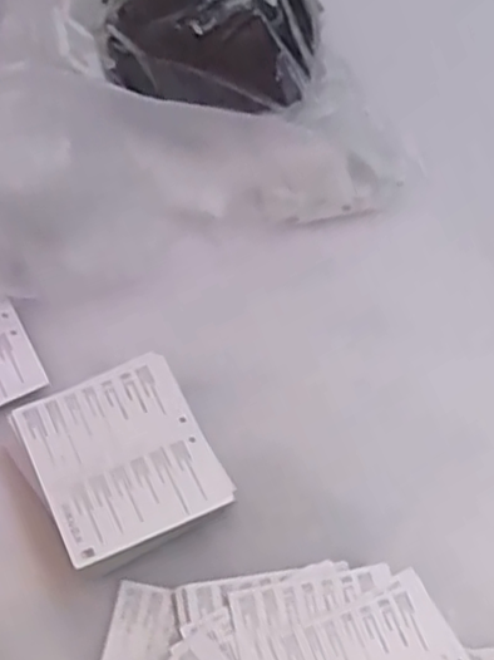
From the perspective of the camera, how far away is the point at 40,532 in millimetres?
452

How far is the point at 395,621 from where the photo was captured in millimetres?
424

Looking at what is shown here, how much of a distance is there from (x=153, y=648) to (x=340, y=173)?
1.073ft

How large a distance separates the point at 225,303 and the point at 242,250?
36 millimetres

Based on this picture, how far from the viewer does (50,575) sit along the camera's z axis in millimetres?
441

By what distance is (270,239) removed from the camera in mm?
548

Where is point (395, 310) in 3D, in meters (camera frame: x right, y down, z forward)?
(0.097, -0.012, 0.541)

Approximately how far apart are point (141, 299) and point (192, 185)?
0.077m

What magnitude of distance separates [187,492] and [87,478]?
0.054m

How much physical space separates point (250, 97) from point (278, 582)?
1.037ft

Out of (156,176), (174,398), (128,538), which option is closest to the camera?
(128,538)

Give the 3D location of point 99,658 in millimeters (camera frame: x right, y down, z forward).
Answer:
(-77, 171, 418)

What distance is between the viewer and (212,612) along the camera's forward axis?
16.68 inches

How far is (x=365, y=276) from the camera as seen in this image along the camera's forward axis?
547 mm

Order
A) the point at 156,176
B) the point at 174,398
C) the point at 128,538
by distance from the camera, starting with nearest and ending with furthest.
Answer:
the point at 128,538, the point at 174,398, the point at 156,176

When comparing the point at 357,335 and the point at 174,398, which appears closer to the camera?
the point at 174,398

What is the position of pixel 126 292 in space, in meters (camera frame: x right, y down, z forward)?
(-0.074, -0.021, 0.525)

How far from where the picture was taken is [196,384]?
52.0cm

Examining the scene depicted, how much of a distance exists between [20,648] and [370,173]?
0.370 meters

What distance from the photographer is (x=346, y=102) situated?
23.52 inches

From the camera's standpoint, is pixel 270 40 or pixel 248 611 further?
pixel 270 40

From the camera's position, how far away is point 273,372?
20.93 inches
